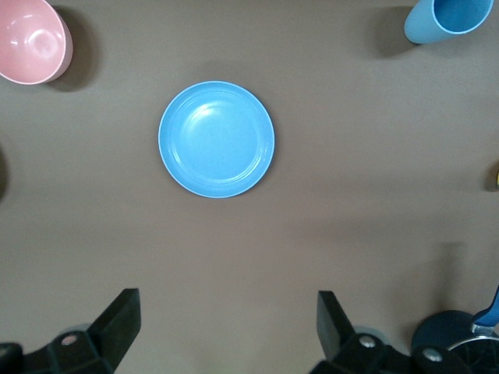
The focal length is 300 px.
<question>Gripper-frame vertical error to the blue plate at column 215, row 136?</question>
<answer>up: 107 mm</answer>
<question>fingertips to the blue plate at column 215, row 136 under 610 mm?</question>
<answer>yes</answer>
